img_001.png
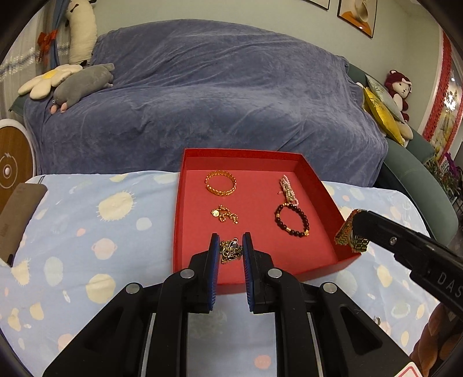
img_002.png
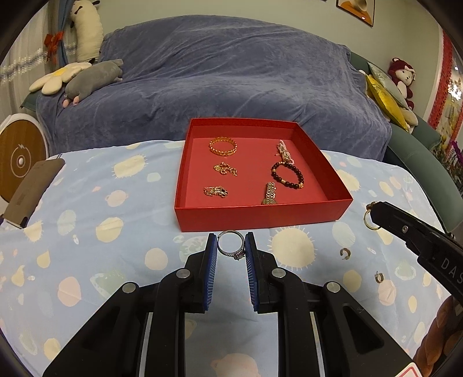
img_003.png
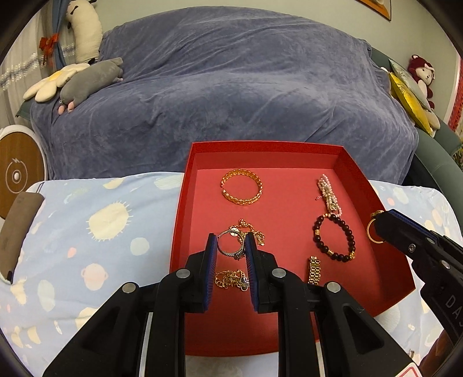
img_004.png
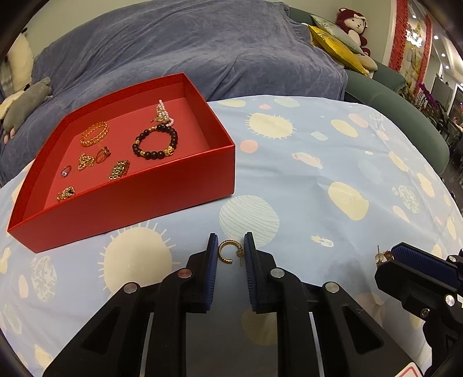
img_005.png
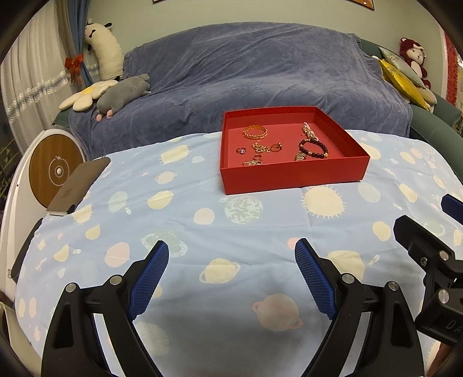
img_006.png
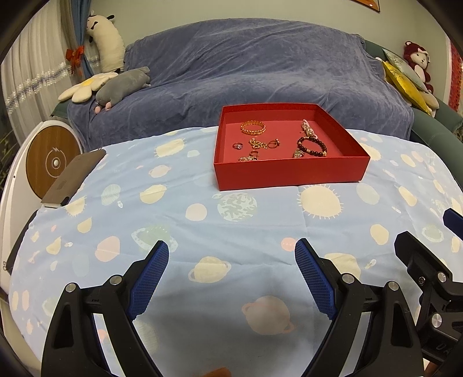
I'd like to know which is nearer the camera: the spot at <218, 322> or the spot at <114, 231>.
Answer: The spot at <218, 322>.
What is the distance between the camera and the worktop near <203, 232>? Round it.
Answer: 8 in.
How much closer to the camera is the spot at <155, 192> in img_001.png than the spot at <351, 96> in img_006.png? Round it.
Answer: 15 in.
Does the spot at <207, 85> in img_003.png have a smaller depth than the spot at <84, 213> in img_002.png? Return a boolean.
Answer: False
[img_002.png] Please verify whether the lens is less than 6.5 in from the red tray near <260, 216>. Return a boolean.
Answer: False
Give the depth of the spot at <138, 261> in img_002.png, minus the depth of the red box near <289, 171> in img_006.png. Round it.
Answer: -2 in.
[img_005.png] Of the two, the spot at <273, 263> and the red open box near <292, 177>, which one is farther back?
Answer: The red open box near <292, 177>.
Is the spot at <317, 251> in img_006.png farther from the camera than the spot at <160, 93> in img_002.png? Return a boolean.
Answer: False
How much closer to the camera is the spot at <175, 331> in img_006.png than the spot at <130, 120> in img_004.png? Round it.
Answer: 4 in.
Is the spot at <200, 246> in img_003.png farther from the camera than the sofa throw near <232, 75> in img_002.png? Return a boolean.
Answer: False
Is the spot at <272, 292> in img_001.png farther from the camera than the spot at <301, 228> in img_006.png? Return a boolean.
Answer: False
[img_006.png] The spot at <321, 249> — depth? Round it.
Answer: 7 in.
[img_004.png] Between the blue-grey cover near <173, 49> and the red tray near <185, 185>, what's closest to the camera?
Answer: The red tray.
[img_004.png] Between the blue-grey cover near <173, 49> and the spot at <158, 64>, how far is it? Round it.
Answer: 11 in.
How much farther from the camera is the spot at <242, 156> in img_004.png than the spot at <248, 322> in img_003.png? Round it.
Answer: 2 in.
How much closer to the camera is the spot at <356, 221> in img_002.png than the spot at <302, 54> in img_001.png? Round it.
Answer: 27 in.
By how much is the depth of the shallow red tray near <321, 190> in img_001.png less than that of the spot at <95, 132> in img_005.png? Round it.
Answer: 21 in.
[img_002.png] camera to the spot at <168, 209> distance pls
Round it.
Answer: 10 in.
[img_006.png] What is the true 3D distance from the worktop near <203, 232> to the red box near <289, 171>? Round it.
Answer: 6 in.
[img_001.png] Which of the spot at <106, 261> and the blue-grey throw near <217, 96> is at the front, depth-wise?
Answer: The spot at <106, 261>.
